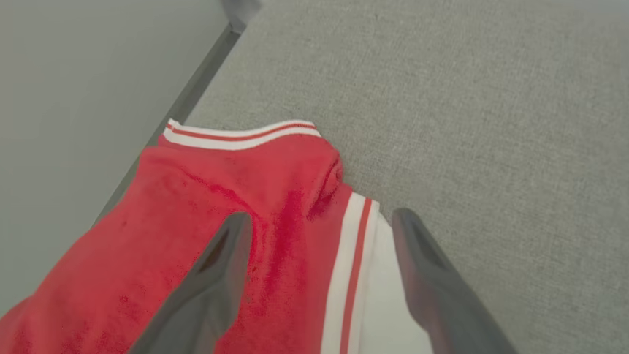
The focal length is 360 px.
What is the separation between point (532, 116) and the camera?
0.725 feet

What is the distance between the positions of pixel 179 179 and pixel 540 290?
0.215 metres

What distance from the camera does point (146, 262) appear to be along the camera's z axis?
7.39 inches

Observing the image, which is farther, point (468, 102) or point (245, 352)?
point (468, 102)

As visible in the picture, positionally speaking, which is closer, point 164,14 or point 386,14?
point 386,14

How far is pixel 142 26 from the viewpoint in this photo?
486 mm

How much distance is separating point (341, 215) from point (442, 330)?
122mm

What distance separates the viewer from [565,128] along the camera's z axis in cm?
21.5

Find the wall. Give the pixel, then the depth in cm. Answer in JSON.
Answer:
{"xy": [18, 88], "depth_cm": 37.6}

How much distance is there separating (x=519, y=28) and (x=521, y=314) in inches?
8.13

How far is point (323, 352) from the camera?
162mm

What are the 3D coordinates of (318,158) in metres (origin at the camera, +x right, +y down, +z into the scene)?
(0.002, -0.010, 0.201)

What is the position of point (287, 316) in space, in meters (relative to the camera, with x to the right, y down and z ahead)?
(-0.013, 0.069, 0.175)

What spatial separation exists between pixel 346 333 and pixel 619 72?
0.256 m

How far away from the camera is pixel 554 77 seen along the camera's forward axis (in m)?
0.235

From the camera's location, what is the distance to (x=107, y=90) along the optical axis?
0.475 m

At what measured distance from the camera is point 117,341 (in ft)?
0.542

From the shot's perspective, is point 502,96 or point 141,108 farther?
point 141,108
